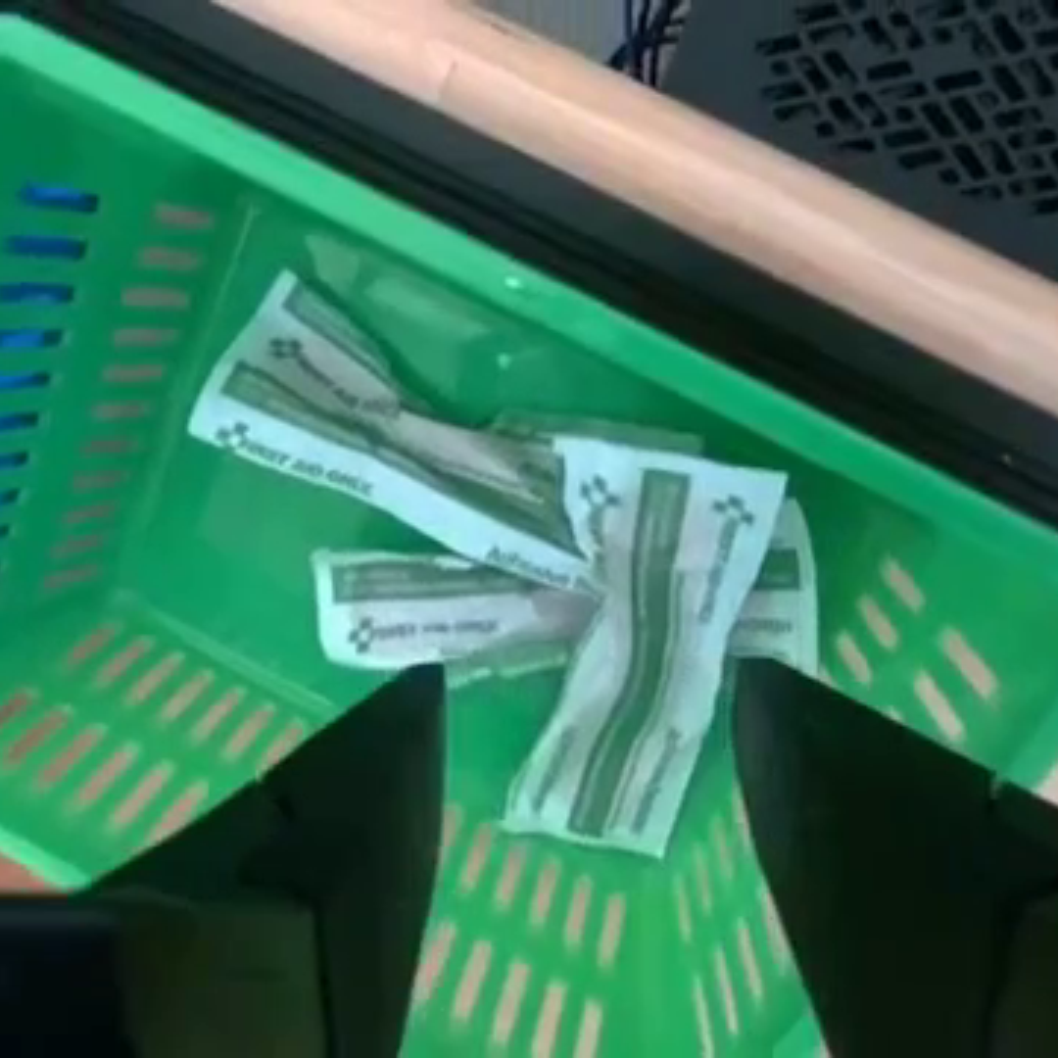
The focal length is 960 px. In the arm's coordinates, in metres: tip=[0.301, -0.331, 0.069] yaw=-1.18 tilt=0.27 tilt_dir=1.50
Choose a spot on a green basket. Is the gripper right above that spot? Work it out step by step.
Green basket: at (74, 674)
Going straight down, the gripper lands at: (632, 573)
Offset right in the image ≈ -0.100 m
Offset up in the image ≈ -0.023 m
Image right, in the arm's axes = (cos(yaw), sin(yaw)) = (cos(-1.18), sin(-1.18)) = (0.381, -0.925)
Image up, in the arm's axes = (-sin(yaw), cos(yaw)) = (0.925, 0.381)
Move = offset right · image right + offset up · image up = -0.100 · (0.381, -0.925) + (-0.023) · (0.925, 0.381) = (-0.059, 0.084) m
Goal = tip + move = (0.301, -0.331) + (-0.059, 0.084) = (0.242, -0.247) m
Distance to move = √((-0.059)² + 0.084²) = 0.103 m
Lined up (within 0.02 m)? 0.103 ≥ 0.02, so no
